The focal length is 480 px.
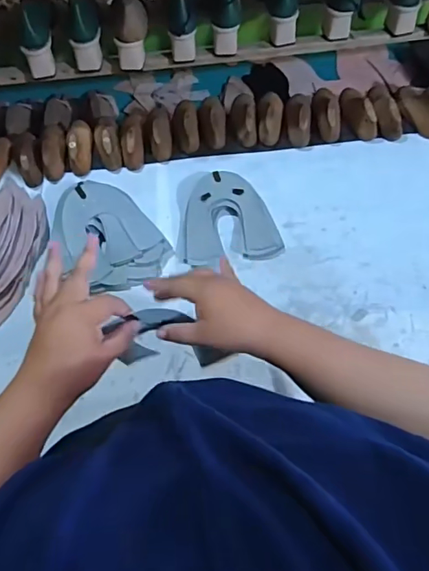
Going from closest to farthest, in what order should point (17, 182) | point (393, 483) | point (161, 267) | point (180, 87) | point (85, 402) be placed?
point (393, 483), point (85, 402), point (161, 267), point (17, 182), point (180, 87)

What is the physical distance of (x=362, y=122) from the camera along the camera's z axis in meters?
0.931

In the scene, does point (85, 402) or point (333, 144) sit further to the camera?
point (333, 144)

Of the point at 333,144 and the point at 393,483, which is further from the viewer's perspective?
the point at 333,144

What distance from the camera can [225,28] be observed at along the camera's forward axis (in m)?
0.874

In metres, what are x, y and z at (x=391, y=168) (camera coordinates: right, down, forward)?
(0.335, -0.228, 0.913)

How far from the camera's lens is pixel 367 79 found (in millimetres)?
1195

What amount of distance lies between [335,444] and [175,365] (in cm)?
47.7

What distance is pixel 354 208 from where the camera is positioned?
2.885ft

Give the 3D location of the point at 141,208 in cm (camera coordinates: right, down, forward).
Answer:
(-14.1, -15.2, 90.8)

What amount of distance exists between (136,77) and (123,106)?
0.084 metres

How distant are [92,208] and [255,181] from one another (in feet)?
1.006

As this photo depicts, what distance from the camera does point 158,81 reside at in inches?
47.96

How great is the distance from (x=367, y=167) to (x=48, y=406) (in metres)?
0.725

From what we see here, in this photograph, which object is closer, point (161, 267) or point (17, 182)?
point (161, 267)

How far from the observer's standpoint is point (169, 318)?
0.544 metres

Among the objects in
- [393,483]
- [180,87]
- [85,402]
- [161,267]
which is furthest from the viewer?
[180,87]

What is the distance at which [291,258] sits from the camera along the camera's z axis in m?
0.857

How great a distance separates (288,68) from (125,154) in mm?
562

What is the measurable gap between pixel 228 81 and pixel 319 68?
24.3 centimetres

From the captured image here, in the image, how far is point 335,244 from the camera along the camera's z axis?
2.828 ft

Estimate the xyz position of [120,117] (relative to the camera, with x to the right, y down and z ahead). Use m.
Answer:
(-0.240, -0.430, 1.167)

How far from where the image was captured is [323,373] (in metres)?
0.475
